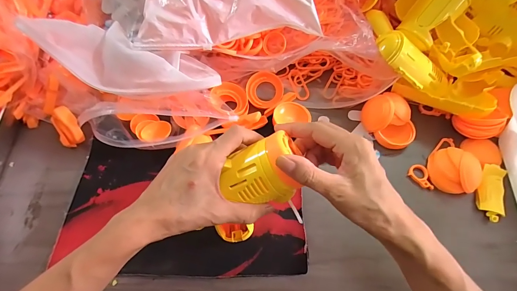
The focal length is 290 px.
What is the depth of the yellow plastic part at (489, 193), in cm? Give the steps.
Endpoints: (492, 163), (489, 220)
True size ≈ 7.7 cm
Size in pixels = √((492 - 489)² + (220 - 163)²) = 57 px
Depth = focal length × true size / size in pixels = 290 × 7.7 / 57 = 39.2 cm
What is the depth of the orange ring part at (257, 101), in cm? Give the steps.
Endpoints: (245, 90), (283, 90)
True size ≈ 6.1 cm
Size in pixels = 283 - 245 = 38 px
Depth = focal length × true size / size in pixels = 290 × 6.1 / 38 = 46.6 cm
